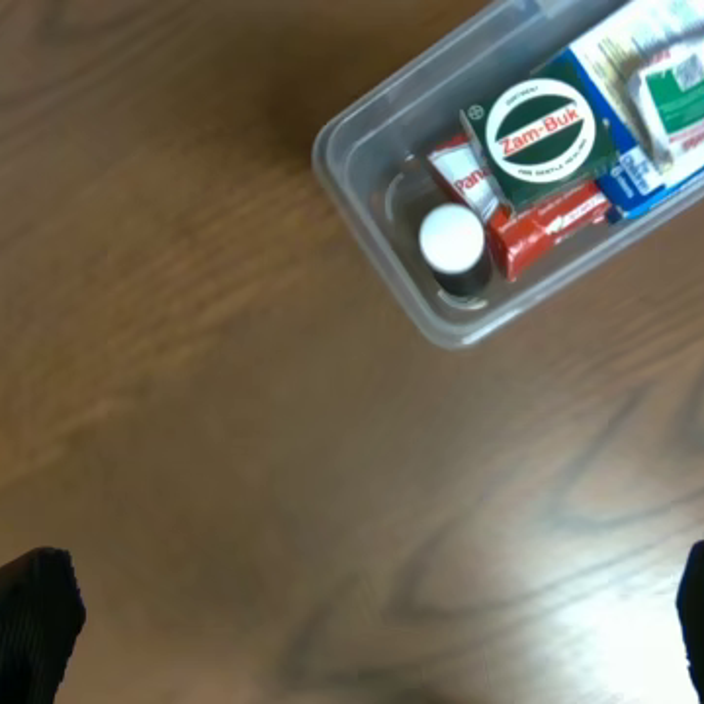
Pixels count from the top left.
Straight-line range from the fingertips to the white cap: 21.9cm.
